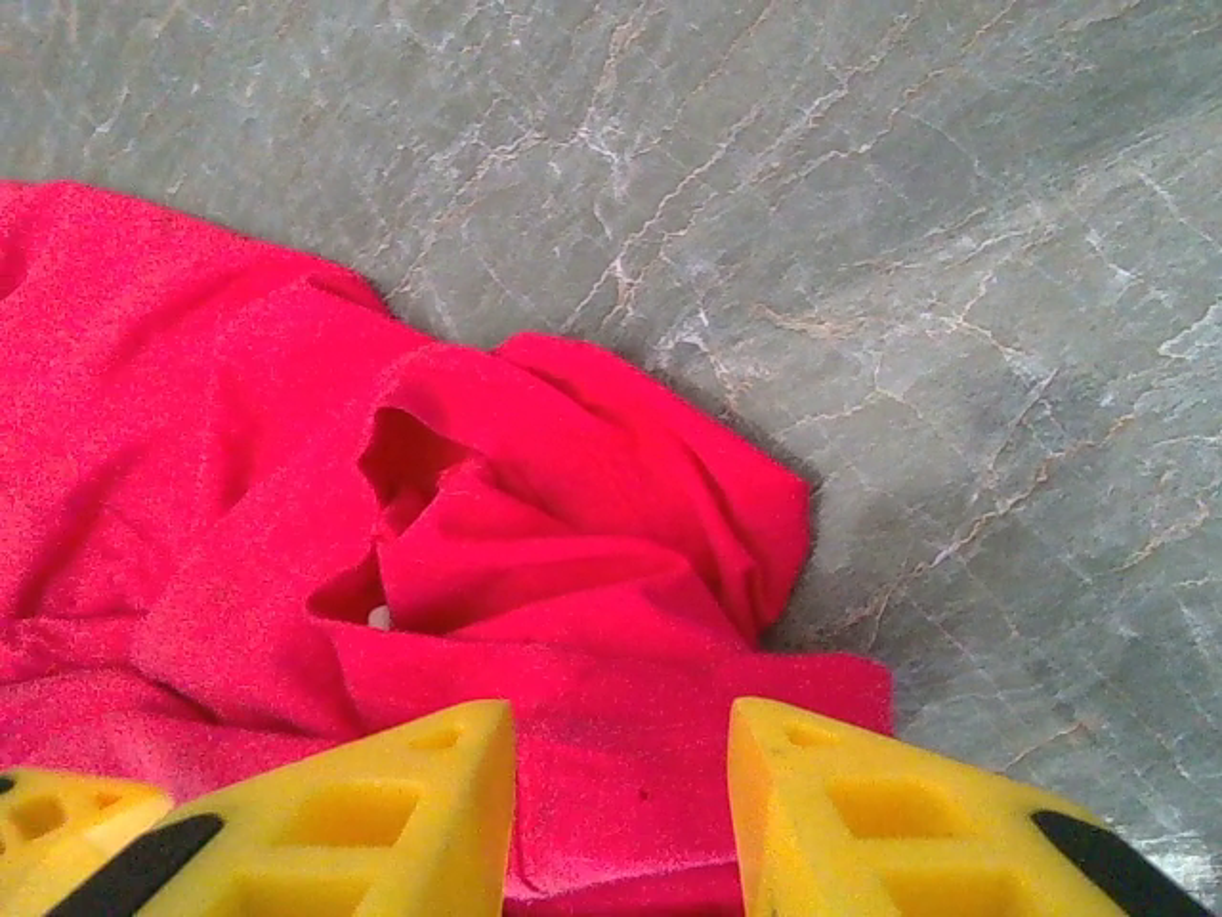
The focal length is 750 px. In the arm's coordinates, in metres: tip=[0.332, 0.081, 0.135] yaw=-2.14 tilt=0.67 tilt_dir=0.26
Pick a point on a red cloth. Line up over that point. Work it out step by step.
Red cloth: at (243, 459)
Where the gripper would land: (852, 577)
Error right in the image ≈ -0.231 m
Error up in the image ≈ 0.029 m
Image right, in the arm's axes = (cos(yaw), sin(yaw)) = (cos(-2.14), sin(-2.14)) = (-0.539, -0.842)
Image up, in the arm's axes = (-sin(yaw), cos(yaw)) = (0.842, -0.539)
Move = error right × image right + error up × image up = -0.231 × (-0.539, -0.842) + 0.029 × (0.842, -0.539) = (0.149, 0.179) m
Target = tip + move = (0.332, 0.081) + (0.149, 0.179) = (0.481, 0.260) m
Length of the move = √(0.149² + 0.179²) = 0.233 m
Lined up already (within 0.02 m)? 0.233 ≥ 0.02, so no
